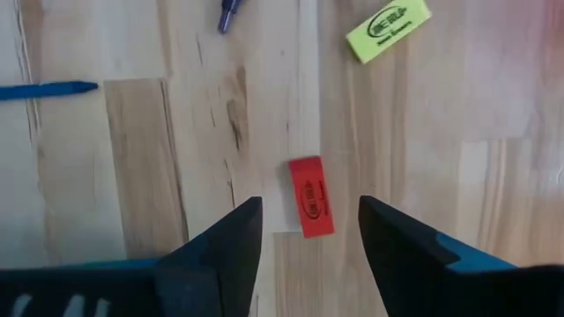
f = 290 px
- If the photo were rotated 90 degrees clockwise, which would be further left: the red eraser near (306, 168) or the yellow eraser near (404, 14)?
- the red eraser
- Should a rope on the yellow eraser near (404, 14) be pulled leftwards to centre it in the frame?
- yes
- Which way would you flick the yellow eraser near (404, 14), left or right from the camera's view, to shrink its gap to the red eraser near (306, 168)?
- left
